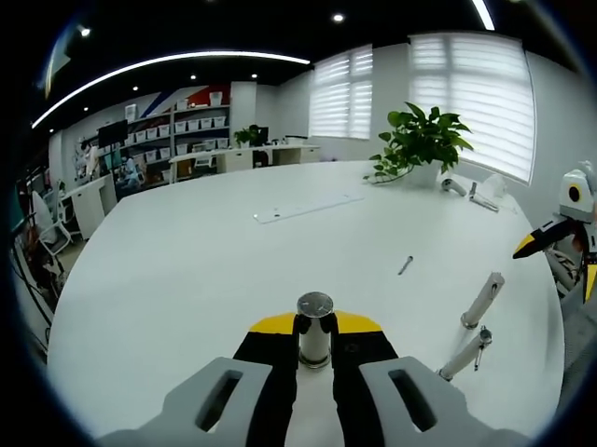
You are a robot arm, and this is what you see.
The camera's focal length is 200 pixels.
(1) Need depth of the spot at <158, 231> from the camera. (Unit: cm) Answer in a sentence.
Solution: The spot at <158, 231> sits about 31.2 centimetres away.
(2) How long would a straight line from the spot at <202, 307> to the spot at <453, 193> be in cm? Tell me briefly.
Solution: roughly 95.8 centimetres
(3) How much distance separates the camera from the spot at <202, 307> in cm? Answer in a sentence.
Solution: Its depth is about 17.4 centimetres.
